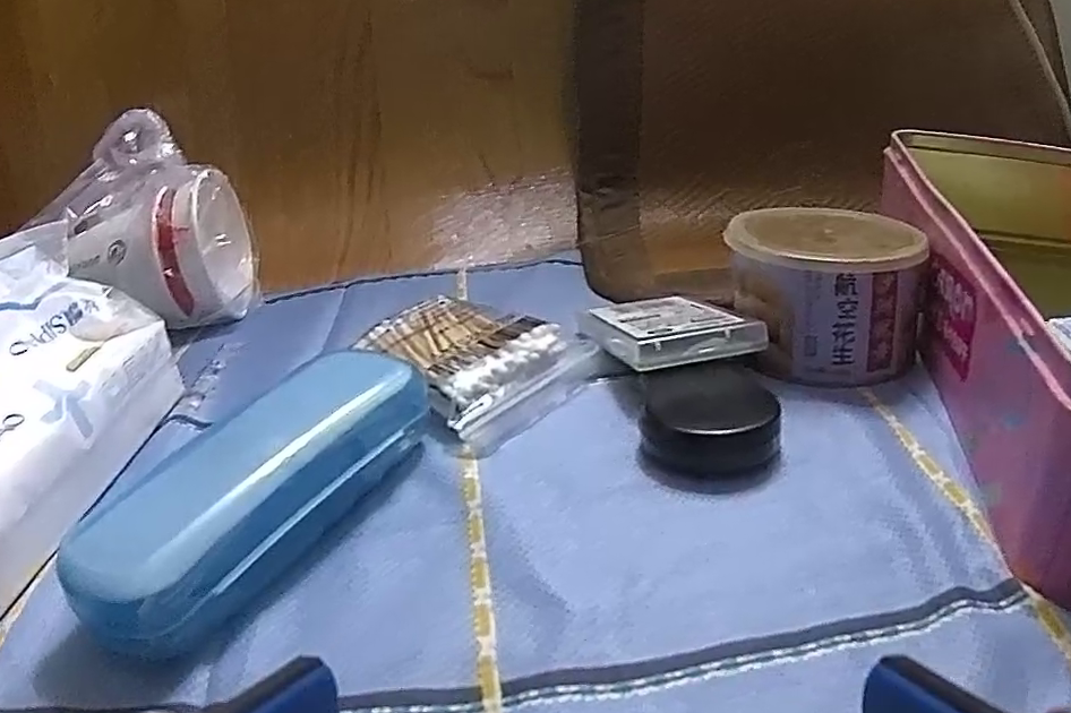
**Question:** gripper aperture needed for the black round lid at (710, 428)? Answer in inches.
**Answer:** Roughly 1.8 in.

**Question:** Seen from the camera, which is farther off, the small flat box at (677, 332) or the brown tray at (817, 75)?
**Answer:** The brown tray.

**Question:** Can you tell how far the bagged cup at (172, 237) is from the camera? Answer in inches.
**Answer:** Roughly 15.4 in.

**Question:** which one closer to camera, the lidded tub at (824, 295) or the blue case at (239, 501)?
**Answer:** The blue case.

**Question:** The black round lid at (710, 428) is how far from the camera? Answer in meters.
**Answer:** Roughly 0.268 m.

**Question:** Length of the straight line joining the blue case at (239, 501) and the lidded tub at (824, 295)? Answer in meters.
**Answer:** Roughly 0.218 m.

